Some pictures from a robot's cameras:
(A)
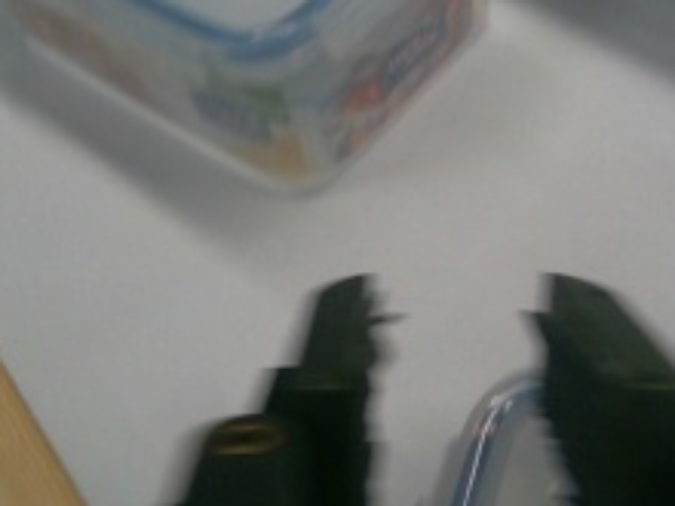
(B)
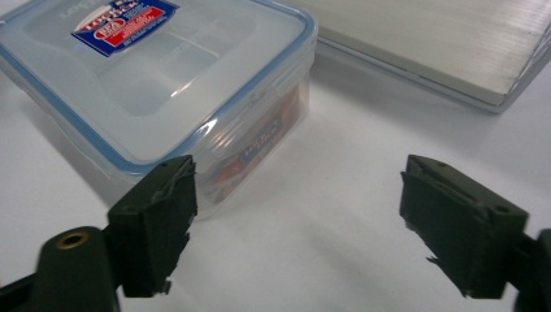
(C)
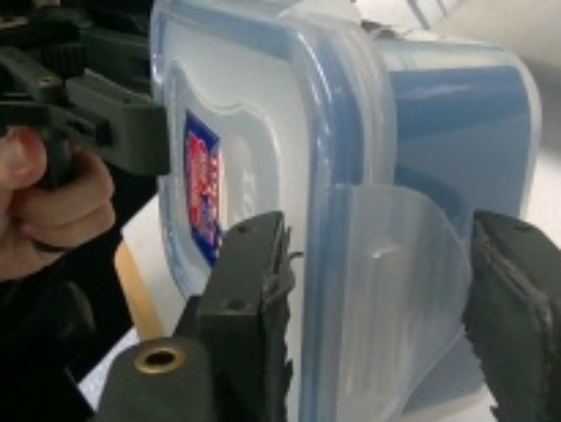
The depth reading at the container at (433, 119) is four inches.
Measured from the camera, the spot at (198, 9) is six inches away.
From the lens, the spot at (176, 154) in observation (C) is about seven inches away.
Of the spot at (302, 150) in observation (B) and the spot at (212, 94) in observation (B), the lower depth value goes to the spot at (212, 94) in observation (B).
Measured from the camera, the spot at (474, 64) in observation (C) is four inches away.
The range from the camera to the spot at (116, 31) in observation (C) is ten inches.
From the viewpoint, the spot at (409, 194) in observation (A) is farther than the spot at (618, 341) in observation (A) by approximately six inches.
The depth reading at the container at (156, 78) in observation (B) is six inches.
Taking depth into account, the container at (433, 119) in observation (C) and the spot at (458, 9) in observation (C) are thirteen inches apart.
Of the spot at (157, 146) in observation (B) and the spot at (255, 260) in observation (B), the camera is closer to the spot at (157, 146) in observation (B).
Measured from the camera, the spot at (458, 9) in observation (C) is fifteen inches away.
